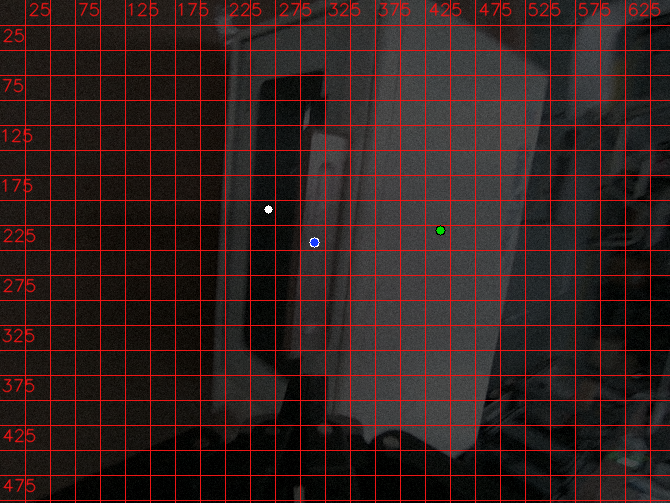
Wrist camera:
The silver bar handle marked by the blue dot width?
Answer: About 2.6 centimeters.
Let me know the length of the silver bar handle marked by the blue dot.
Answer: About 13.3 centimeters.
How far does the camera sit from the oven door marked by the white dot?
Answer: About 31.4 centimeters.
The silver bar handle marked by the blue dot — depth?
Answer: About 23.1 centimeters.
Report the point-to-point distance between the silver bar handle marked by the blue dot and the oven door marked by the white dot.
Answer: About 9.7 centimeters.
